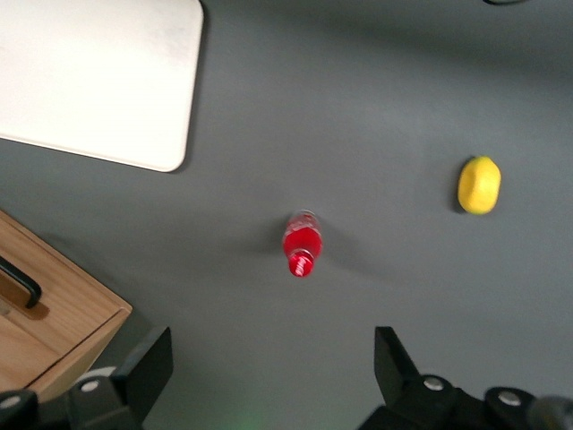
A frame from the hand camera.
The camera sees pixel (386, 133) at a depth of 53 cm.
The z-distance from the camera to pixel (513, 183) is 54 cm.
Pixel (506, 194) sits 54 cm from the camera.
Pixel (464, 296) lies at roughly 58 cm from the camera.
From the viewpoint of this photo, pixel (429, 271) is 58 cm away.
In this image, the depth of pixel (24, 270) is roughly 52 cm.
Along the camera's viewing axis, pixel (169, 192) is 57 cm out.
